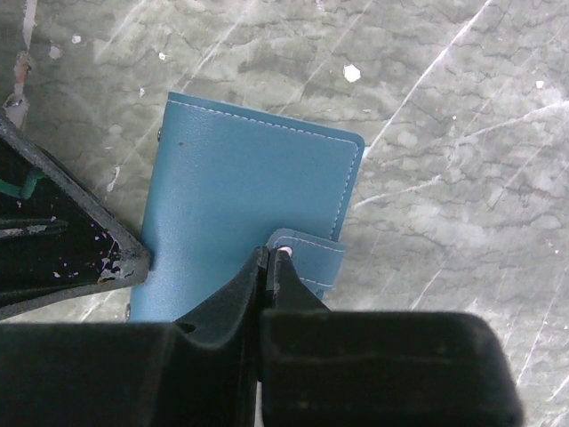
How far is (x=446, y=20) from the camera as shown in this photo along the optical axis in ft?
0.54

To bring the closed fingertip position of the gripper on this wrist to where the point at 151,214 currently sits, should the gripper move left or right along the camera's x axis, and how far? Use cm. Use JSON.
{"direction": "left", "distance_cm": 4.6}

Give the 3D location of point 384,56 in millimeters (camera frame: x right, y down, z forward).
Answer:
(42, -66, 162)

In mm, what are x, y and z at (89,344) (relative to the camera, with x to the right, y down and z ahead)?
(-17, 12, 34)

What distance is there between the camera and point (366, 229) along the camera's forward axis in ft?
0.60

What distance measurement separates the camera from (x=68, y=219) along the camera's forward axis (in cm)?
11.5

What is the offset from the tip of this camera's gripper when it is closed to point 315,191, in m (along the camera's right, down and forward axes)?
(0.017, -0.027, 0.004)

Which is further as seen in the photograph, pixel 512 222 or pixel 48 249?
pixel 512 222

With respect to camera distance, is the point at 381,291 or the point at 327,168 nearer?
the point at 327,168

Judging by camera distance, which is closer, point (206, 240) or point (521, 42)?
point (206, 240)

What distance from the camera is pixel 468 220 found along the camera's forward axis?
0.644ft

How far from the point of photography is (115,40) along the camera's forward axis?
137 mm

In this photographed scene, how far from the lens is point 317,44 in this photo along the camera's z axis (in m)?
0.15

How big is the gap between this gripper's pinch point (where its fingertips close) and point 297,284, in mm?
40

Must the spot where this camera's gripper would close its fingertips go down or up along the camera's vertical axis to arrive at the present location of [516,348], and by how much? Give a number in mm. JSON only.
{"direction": "down", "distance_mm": 64}

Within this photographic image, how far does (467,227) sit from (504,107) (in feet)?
0.20

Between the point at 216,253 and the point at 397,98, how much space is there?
0.10m

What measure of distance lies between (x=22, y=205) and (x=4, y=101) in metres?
0.05

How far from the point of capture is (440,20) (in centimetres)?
16.4

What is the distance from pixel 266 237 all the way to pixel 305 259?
18 millimetres

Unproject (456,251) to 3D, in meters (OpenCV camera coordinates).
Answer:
(0.090, 0.020, 0.200)

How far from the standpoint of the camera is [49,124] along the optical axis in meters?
0.14

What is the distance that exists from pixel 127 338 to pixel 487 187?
7.83 inches

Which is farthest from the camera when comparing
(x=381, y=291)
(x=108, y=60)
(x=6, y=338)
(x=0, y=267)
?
(x=381, y=291)

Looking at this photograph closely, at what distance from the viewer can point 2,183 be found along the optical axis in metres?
0.10

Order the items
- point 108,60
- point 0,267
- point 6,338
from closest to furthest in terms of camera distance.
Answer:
1. point 6,338
2. point 0,267
3. point 108,60

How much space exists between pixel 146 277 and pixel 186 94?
0.07 metres
